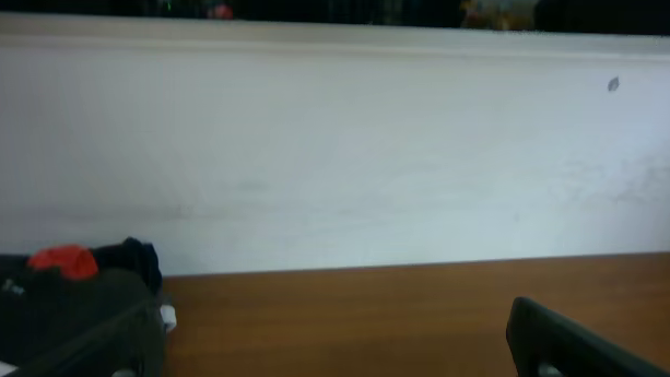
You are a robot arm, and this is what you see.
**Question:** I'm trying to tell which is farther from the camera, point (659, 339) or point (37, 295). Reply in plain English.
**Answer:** I'd go with point (659, 339).

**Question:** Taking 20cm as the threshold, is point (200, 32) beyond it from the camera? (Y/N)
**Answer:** Y

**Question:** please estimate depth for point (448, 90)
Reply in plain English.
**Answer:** Maybe 49.5cm.

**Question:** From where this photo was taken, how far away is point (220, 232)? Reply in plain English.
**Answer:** Approximately 56.6cm.

